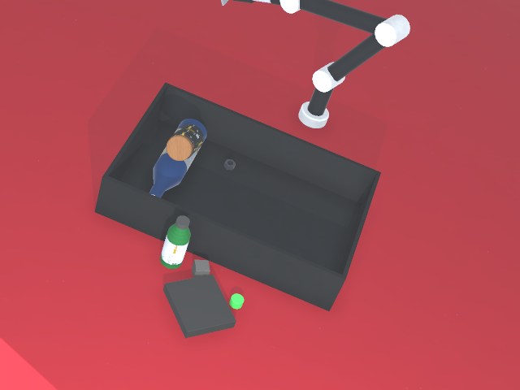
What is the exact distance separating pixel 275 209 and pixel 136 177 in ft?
1.172

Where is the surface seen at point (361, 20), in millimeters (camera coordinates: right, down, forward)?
(260, -444, 2509)

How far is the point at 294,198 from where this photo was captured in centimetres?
253.5

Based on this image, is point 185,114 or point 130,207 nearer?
point 130,207

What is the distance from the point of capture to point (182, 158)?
2.335 m

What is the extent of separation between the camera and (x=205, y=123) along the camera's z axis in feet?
8.431

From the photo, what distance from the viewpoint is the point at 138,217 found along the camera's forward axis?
2294mm

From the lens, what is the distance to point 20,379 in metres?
1.969

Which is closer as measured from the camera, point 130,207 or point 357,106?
point 130,207

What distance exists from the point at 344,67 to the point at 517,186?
64.1 cm

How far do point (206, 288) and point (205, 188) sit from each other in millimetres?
340

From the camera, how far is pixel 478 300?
8.072ft

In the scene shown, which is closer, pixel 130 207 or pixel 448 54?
pixel 130 207

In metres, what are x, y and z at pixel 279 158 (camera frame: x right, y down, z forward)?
(0.052, -0.094, 2.572)

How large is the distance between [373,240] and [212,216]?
0.421 meters

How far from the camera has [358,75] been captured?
2989 mm

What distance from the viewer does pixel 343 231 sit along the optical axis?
2.500m
